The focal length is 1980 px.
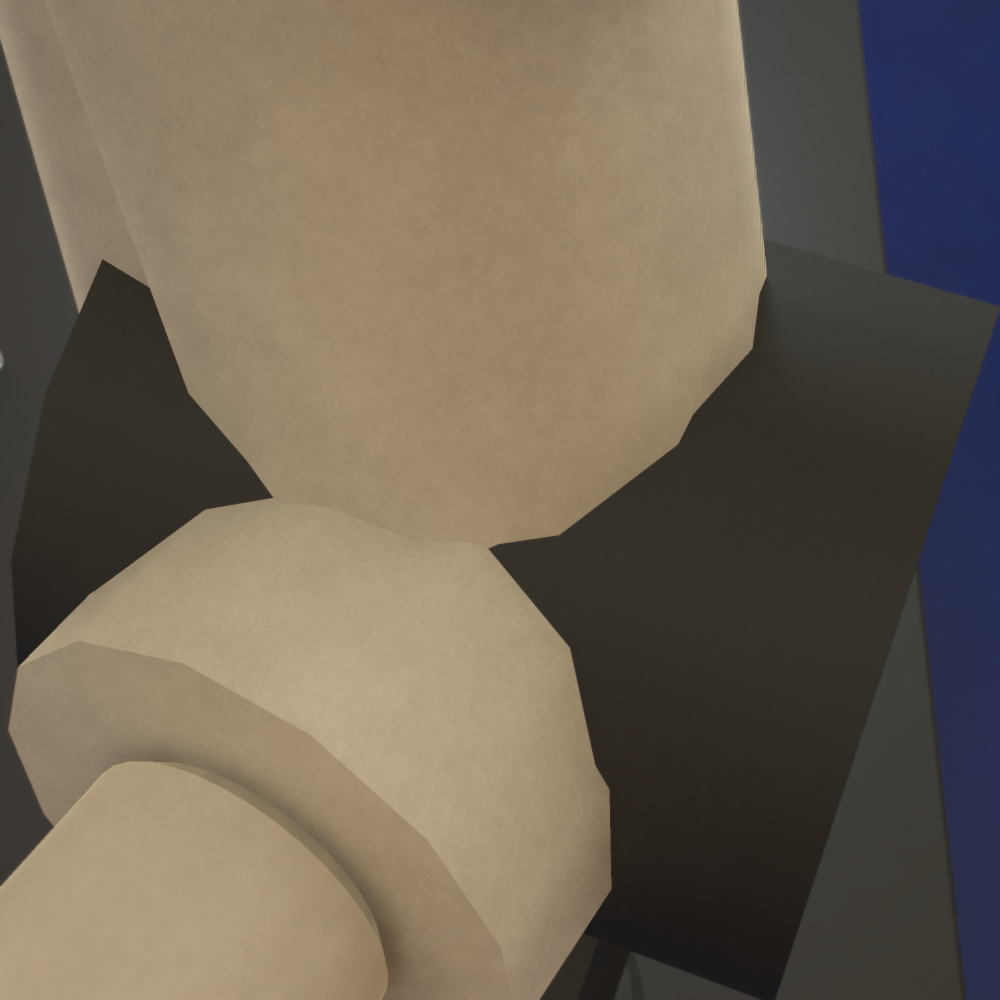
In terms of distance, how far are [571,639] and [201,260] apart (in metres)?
0.065

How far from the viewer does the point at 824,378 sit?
251 mm

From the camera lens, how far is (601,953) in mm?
464

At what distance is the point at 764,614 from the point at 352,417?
0.180 ft

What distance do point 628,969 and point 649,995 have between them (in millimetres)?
37

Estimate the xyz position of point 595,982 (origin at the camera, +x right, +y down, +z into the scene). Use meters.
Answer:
(0.023, 0.115, 0.472)

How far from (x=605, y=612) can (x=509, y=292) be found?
0.045 metres

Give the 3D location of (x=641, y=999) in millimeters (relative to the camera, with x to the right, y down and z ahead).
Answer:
(41, 145, 575)

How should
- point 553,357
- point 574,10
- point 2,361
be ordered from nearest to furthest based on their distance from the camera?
point 574,10, point 553,357, point 2,361

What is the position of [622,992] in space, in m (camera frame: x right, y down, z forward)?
(0.035, 0.143, 0.573)

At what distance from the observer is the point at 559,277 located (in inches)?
8.75

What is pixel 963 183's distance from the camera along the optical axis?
1.804 m

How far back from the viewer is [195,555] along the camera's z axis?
24.7 cm

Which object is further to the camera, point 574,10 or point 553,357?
point 553,357

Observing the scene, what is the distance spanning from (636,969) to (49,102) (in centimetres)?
39.9

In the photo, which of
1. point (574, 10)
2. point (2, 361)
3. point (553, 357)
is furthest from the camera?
point (2, 361)

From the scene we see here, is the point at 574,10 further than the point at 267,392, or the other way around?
the point at 267,392

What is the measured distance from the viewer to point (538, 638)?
0.800 ft

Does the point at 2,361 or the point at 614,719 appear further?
the point at 2,361

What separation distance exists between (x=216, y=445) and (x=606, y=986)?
0.291m

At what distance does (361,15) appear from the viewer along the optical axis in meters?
0.197

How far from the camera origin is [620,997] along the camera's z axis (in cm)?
57.2

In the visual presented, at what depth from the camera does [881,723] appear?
0.673 meters
